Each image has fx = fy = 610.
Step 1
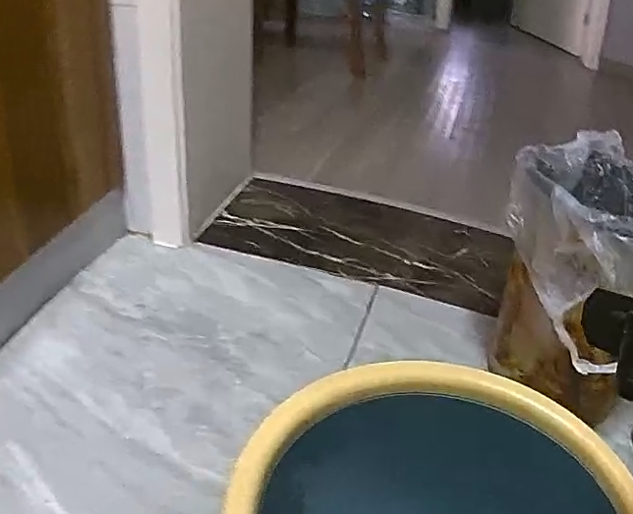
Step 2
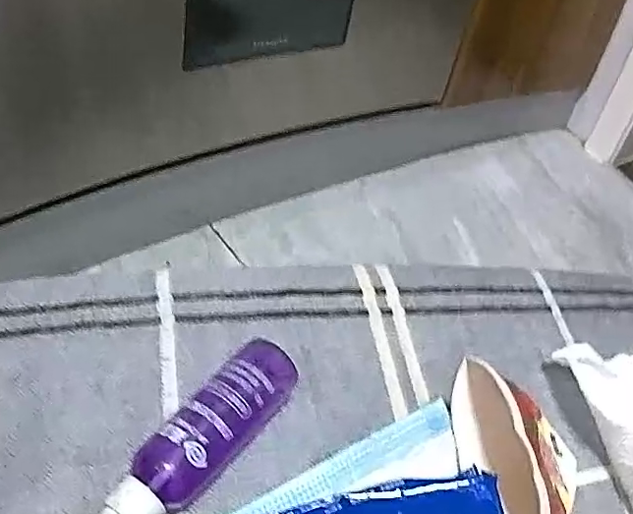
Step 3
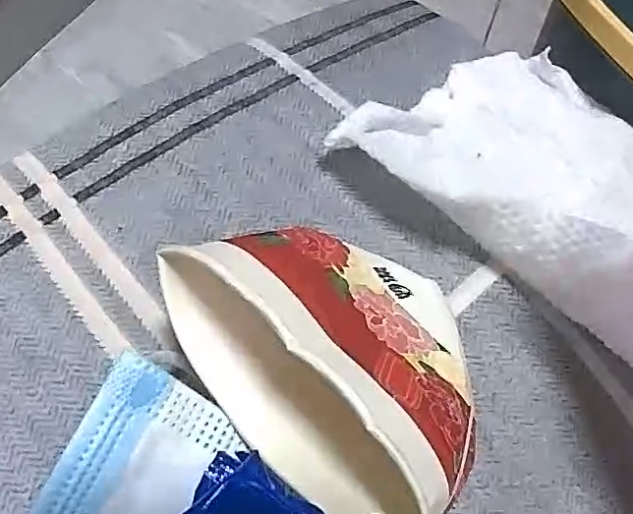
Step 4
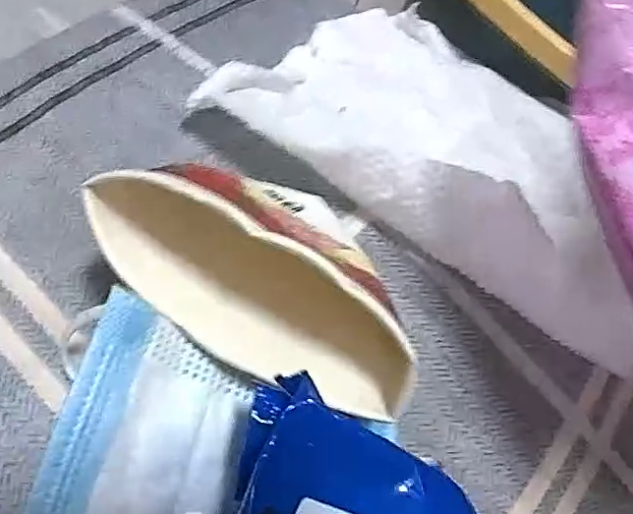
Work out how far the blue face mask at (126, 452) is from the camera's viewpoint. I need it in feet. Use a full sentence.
From the viewpoint of this photo, the blue face mask at (126, 452) is 0.4 feet away.
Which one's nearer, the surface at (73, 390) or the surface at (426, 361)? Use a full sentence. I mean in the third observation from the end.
Of the surface at (426, 361) and the surface at (73, 390), the one nearer the lens is the surface at (73, 390).
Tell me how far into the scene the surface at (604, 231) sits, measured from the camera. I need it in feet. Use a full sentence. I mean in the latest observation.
The z-distance from the camera to the surface at (604, 231) is 0.5 feet.
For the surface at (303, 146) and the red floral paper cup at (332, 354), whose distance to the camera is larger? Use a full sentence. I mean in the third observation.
Between the surface at (303, 146) and the red floral paper cup at (332, 354), the one lying at greater depth is the surface at (303, 146).
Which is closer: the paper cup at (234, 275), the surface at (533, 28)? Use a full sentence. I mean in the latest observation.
Of the paper cup at (234, 275) and the surface at (533, 28), the shallower in depth is the paper cup at (234, 275).
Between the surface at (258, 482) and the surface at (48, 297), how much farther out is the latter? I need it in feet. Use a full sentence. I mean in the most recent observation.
Compared with the surface at (258, 482), the surface at (48, 297) is farther from the lens by 0.2 feet.
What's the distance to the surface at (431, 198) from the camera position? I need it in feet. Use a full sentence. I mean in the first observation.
The camera sees the surface at (431, 198) at a depth of 4.1 feet.
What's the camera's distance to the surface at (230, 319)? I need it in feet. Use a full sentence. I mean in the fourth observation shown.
The range from the camera to the surface at (230, 319) is 0.5 feet.
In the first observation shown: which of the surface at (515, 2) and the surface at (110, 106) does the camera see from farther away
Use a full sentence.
Between the surface at (110, 106) and the surface at (515, 2), the one that lies farther from the camera is the surface at (515, 2).
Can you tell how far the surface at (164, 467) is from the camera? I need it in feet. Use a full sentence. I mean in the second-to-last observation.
The z-distance from the camera to the surface at (164, 467) is 0.4 feet.
